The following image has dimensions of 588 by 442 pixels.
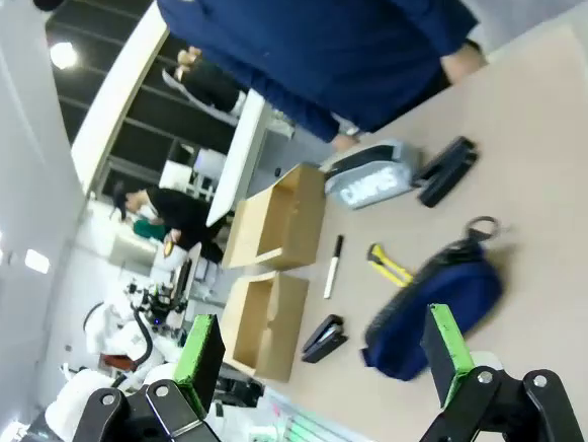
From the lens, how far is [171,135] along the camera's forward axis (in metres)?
6.164

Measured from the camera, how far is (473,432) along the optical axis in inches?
2.86

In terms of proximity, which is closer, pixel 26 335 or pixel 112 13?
pixel 26 335

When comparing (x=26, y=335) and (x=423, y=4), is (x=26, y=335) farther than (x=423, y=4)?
Yes

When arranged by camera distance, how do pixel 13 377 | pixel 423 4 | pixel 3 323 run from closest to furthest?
1. pixel 423 4
2. pixel 3 323
3. pixel 13 377

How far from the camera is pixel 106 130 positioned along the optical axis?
558.7 cm

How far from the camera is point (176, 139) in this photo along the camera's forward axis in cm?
620.0

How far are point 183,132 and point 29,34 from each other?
167.08 inches

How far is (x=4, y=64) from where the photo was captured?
182.5 cm

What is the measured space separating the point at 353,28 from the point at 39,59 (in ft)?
9.830

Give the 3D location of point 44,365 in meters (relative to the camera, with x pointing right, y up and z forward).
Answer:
(-3.959, -2.259, 4.558)

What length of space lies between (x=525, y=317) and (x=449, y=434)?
35.0 cm

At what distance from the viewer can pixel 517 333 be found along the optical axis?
13.56 inches

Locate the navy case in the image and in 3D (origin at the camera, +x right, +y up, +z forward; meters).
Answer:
[459, 296], at (0.188, -0.085, 0.382)

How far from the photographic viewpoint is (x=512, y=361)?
0.335 meters

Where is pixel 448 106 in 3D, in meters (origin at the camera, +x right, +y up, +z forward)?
(0.270, 0.200, 0.585)

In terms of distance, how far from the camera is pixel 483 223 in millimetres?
448

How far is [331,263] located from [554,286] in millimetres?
497
